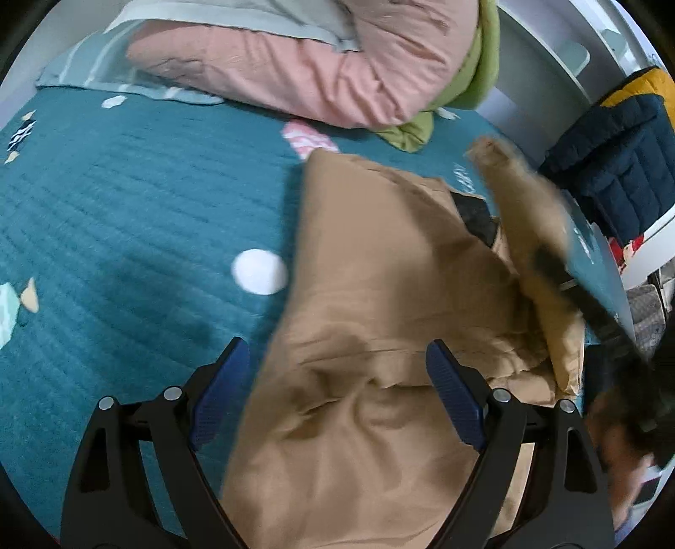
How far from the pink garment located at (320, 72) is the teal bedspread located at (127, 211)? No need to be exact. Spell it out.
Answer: twenty-three centimetres
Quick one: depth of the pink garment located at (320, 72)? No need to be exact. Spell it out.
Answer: twenty-one centimetres
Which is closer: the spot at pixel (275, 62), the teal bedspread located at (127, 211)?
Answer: the teal bedspread located at (127, 211)
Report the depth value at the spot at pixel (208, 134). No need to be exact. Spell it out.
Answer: twenty-one centimetres
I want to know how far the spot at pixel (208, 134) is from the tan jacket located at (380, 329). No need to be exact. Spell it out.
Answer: twenty-four centimetres
